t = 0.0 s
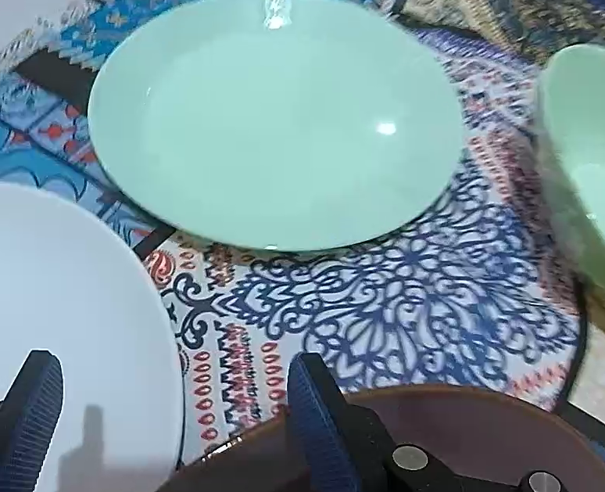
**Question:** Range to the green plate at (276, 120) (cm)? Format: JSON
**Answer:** {"estimate_cm": 23.0}

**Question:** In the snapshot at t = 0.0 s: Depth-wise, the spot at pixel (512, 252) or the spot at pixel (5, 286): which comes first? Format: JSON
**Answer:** {"estimate": "spot at pixel (5, 286)"}

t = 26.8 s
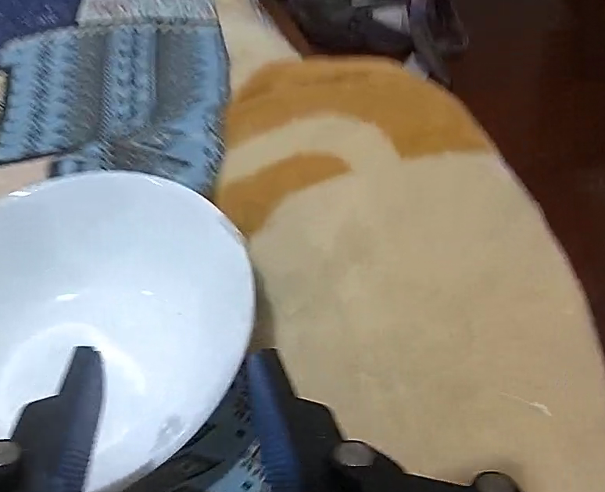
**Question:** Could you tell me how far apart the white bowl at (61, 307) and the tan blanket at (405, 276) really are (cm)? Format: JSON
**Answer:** {"estimate_cm": 14.4}

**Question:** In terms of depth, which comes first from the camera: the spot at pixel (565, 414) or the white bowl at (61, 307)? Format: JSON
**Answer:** {"estimate": "spot at pixel (565, 414)"}

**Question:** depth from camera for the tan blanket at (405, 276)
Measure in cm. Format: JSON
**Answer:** {"estimate_cm": 16.6}

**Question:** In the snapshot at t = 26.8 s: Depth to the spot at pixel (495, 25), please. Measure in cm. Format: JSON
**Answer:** {"estimate_cm": 149.1}

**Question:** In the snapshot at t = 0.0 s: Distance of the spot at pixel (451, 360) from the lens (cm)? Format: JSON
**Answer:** {"estimate_cm": 15.6}

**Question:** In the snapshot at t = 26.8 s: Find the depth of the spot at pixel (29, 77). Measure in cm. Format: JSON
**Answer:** {"estimate_cm": 32.4}

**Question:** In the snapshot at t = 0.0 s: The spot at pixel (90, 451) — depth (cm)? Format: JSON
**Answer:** {"estimate_cm": 13.7}

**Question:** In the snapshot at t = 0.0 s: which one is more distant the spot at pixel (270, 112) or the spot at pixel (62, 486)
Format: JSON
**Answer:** {"estimate": "spot at pixel (270, 112)"}

